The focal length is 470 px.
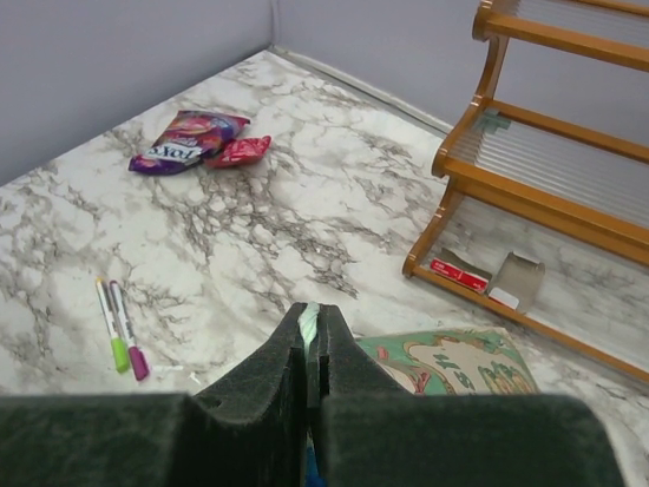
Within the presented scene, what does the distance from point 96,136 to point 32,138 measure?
10.0cm

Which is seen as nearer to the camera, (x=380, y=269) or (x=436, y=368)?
(x=436, y=368)

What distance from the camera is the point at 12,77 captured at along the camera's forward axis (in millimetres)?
700

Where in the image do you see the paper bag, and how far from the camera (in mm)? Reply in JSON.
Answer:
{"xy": [451, 364], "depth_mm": 301}

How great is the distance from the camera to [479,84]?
0.511m

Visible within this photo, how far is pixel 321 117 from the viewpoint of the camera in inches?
31.95

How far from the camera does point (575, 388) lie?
19.02 inches

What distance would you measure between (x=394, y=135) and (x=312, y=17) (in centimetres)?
30.5

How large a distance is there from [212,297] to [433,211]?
0.324m

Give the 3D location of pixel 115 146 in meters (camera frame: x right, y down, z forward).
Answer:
(-0.350, -0.161, 0.784)

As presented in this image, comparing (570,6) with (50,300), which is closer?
(570,6)

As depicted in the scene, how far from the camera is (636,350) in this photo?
1.659ft

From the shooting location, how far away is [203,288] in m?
0.590

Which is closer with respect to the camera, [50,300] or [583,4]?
[583,4]

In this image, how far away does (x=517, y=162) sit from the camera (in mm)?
496

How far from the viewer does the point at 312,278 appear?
23.29 inches

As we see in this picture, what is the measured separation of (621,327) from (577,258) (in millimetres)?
103

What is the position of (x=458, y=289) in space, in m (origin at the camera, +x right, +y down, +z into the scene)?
(0.156, 0.054, 0.537)
